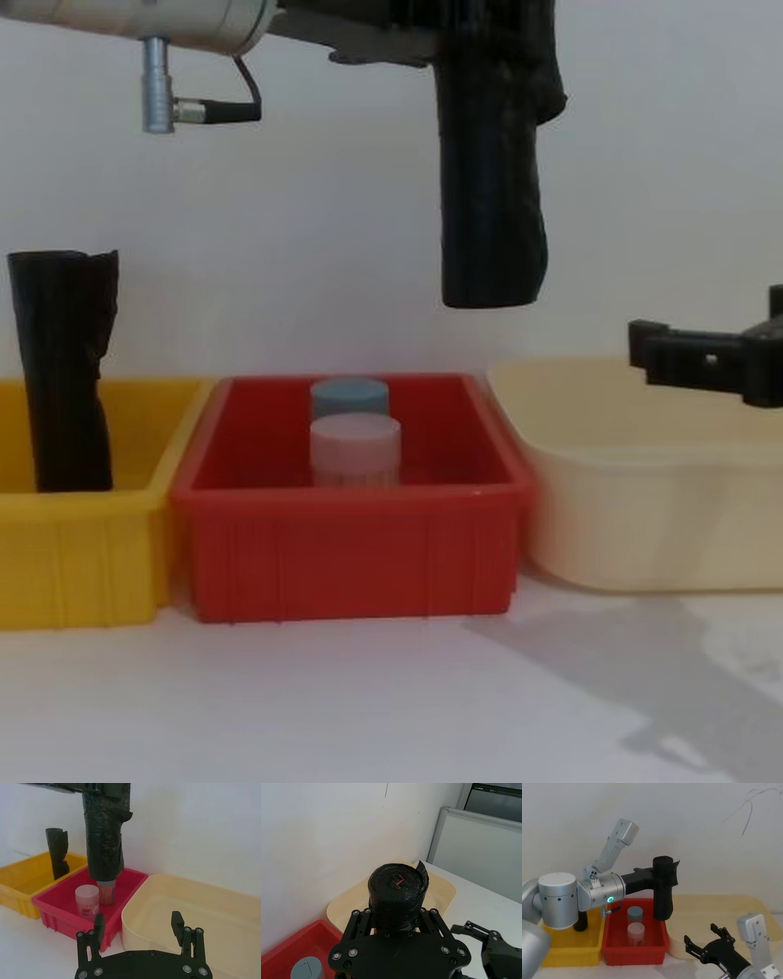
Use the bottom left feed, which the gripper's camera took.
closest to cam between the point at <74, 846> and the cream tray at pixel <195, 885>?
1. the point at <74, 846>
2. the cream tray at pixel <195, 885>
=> 2.
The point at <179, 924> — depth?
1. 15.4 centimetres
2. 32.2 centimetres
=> 1.
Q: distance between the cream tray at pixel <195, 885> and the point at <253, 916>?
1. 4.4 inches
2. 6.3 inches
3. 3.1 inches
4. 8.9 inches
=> 2.
